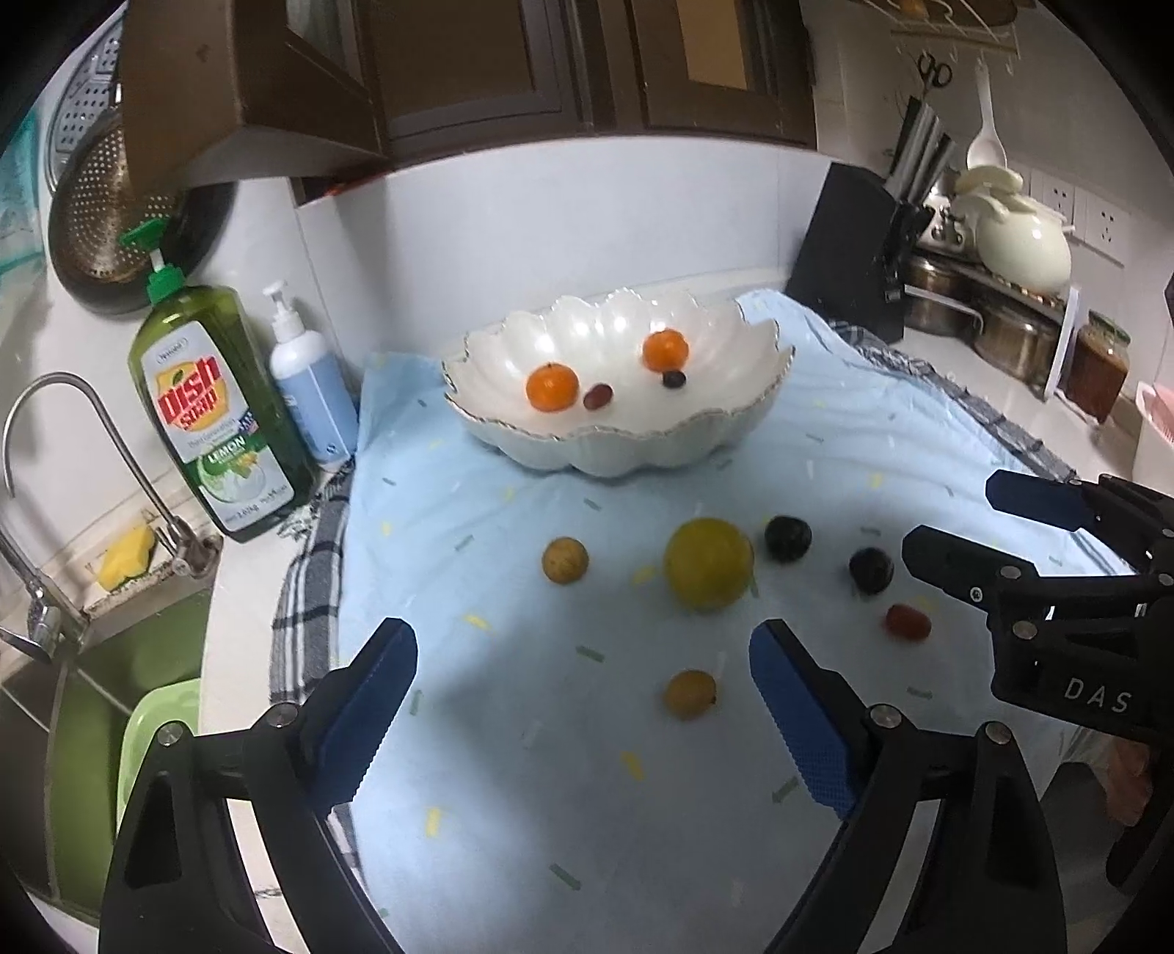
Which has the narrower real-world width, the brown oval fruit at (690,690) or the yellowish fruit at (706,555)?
brown oval fruit
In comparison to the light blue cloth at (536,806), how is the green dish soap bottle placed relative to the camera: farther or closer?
farther
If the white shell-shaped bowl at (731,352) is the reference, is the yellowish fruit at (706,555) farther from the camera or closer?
closer
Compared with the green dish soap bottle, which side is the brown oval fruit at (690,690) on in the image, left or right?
right
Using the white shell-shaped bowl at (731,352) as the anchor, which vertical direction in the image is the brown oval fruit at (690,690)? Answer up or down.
down
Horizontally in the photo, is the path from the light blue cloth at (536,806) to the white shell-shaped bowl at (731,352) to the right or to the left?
right
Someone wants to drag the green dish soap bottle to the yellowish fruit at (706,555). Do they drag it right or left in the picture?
right
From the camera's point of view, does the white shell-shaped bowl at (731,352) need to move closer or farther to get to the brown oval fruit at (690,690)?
closer
